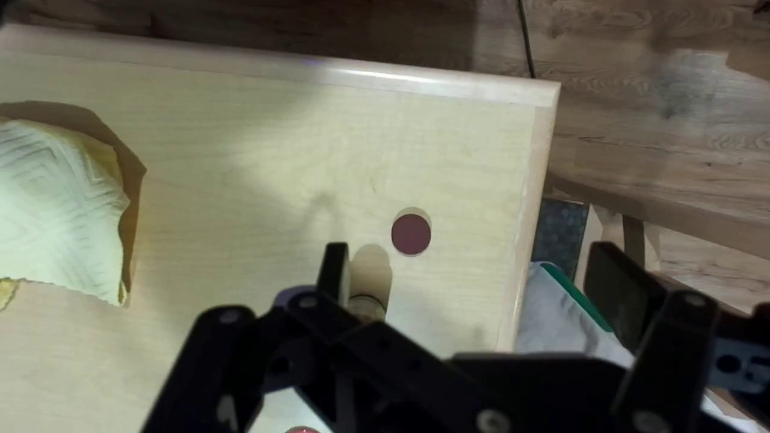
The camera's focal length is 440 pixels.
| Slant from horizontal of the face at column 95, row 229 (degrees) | 25 |
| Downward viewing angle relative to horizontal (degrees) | 78 |
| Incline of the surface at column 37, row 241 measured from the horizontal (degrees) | 18 |
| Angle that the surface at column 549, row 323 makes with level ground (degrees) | 69 |
